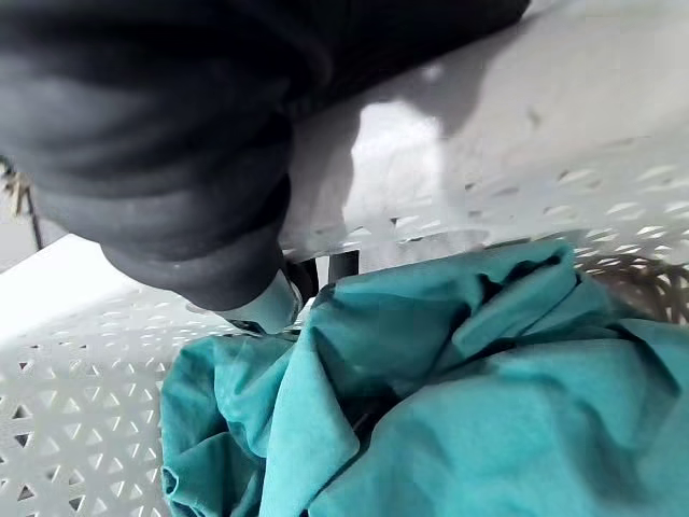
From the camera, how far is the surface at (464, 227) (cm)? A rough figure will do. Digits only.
9
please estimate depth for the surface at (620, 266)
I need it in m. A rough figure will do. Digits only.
0.16
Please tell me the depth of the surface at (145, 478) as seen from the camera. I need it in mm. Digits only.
194
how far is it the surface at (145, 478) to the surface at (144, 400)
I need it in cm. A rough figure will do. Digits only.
5
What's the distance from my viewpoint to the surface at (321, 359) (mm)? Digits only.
115
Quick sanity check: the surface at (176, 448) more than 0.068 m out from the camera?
yes
